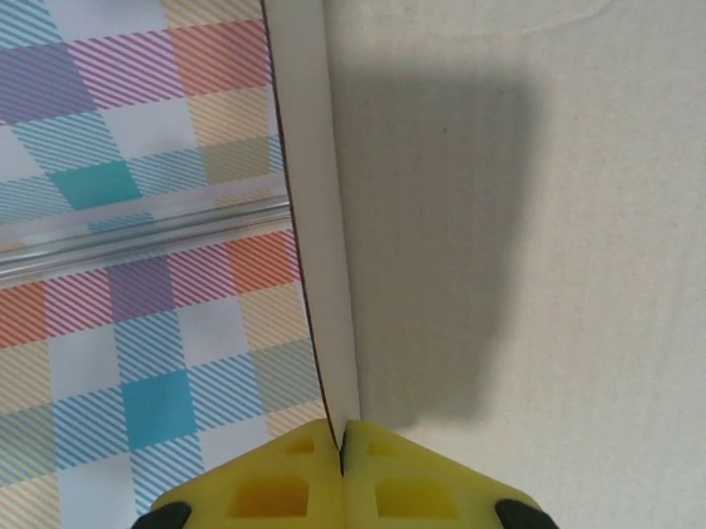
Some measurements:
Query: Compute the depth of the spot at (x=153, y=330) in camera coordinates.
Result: The camera is 679mm from the spot at (x=153, y=330).
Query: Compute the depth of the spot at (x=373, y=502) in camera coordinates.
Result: The camera is 65mm from the spot at (x=373, y=502).
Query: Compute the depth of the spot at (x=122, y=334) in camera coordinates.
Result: The camera is 671mm from the spot at (x=122, y=334).
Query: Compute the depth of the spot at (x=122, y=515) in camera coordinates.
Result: The camera is 587mm from the spot at (x=122, y=515).
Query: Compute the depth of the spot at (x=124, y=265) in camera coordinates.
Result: The camera is 709mm from the spot at (x=124, y=265).
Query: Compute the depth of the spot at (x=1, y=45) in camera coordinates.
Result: The camera is 398mm from the spot at (x=1, y=45).
